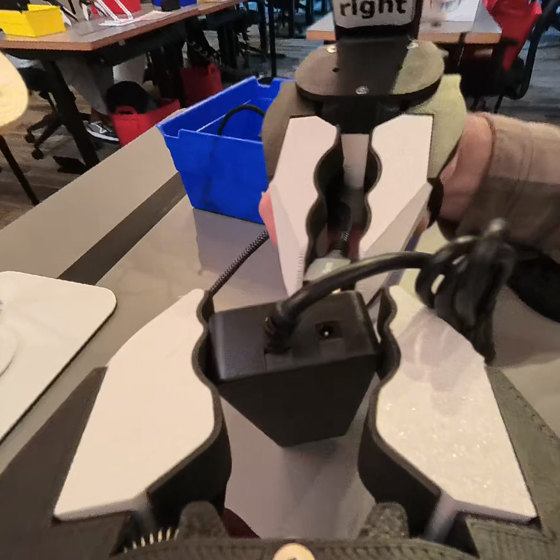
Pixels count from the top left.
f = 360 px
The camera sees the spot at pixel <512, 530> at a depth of 5.1 cm.
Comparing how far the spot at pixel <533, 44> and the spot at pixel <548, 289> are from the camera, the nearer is the spot at pixel <548, 289>.
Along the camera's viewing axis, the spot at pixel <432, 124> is 16.3 cm out.
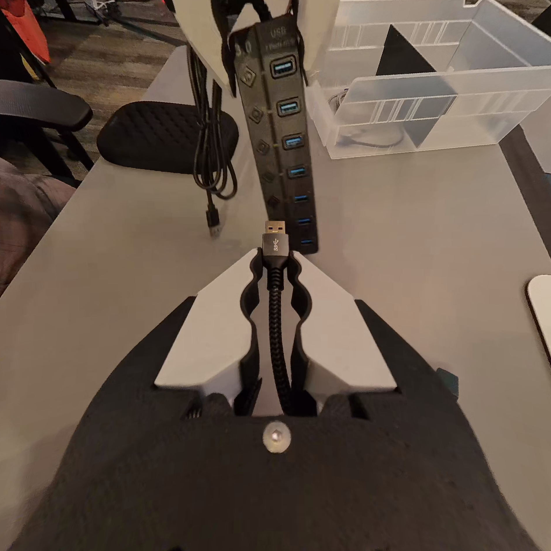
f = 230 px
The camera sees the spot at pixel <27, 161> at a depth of 136.7 cm.
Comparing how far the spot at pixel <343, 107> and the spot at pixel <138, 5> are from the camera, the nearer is the spot at pixel <343, 107>.
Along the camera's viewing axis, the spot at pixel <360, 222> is 28.5 cm out.
